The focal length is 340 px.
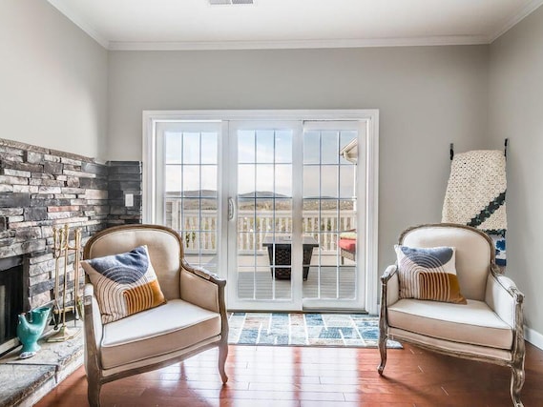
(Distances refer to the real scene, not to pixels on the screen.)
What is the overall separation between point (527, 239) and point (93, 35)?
403 cm

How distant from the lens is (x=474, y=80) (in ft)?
10.1

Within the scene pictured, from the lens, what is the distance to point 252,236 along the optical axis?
325 centimetres

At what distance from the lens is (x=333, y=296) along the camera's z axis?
3267 millimetres

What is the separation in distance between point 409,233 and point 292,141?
1.34 meters

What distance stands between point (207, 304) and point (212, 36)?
93.1 inches

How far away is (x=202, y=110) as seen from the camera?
125 inches

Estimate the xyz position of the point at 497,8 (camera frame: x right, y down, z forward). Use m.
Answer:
(1.76, -1.53, 2.61)

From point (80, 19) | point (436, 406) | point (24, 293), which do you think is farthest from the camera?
point (80, 19)

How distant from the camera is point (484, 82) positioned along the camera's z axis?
3086mm

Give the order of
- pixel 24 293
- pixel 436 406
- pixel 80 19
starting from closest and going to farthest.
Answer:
pixel 436 406
pixel 24 293
pixel 80 19

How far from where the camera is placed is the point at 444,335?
193 cm

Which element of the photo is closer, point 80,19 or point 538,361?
point 538,361

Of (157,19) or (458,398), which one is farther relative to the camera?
(157,19)

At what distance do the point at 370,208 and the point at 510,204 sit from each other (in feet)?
3.70

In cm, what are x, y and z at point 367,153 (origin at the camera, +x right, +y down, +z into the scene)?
(90, -46, 312)

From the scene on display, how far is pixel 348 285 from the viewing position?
327 centimetres

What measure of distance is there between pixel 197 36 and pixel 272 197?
5.35 feet

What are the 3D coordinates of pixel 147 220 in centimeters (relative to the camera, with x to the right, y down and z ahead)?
(-119, 17, 323)

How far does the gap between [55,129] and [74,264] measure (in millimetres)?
1033

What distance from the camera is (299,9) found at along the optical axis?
261 centimetres

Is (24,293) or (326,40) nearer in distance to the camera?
(24,293)

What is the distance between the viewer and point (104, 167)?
124 inches
